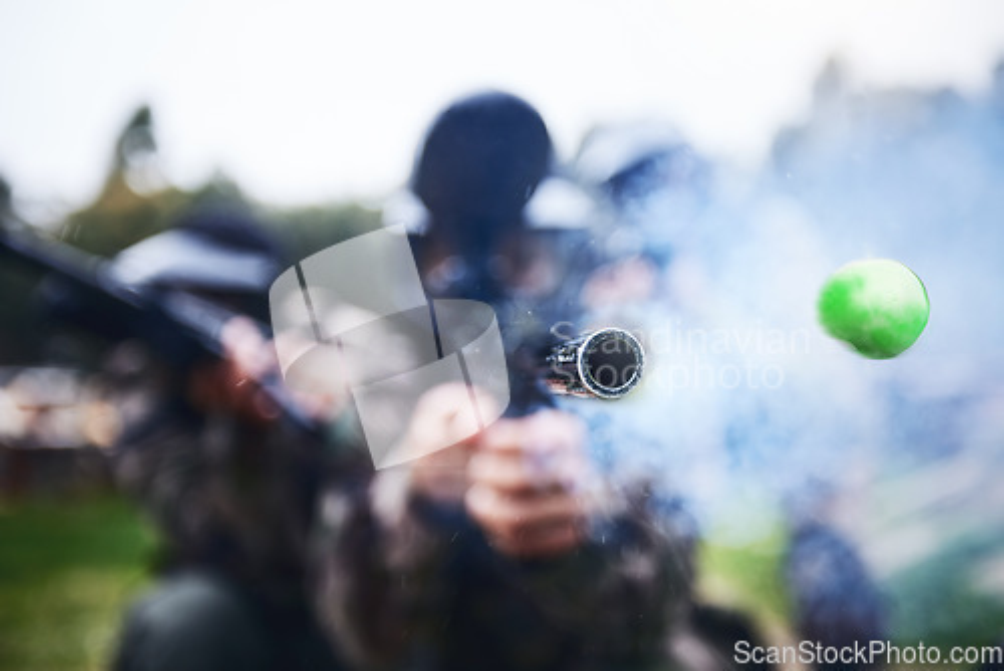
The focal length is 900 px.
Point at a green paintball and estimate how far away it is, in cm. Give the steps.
Pixel: (874, 308)
Opposite edges: (820, 296), (928, 316)
Size in pixels = √((928 - 820)² + (316 - 296)²) = 110 px
Real size ≈ 1.7 cm
Distance = focal length × real size / size in pixels = 900 × 1.7 / 110 = 13.9 cm
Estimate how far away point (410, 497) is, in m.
0.160
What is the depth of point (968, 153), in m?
0.175
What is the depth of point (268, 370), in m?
0.200
